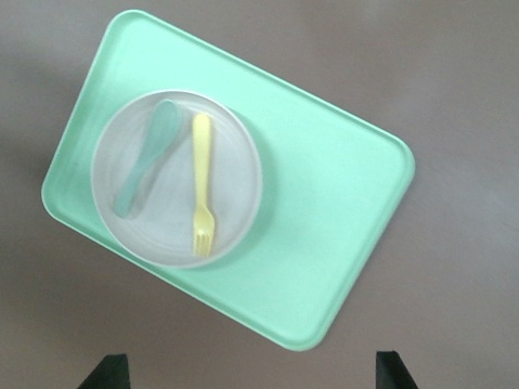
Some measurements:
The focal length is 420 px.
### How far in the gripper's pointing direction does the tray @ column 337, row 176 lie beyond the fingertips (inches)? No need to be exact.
12 in

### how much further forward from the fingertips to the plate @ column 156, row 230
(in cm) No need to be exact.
33 cm

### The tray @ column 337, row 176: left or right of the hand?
right

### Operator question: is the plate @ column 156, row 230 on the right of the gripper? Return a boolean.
false

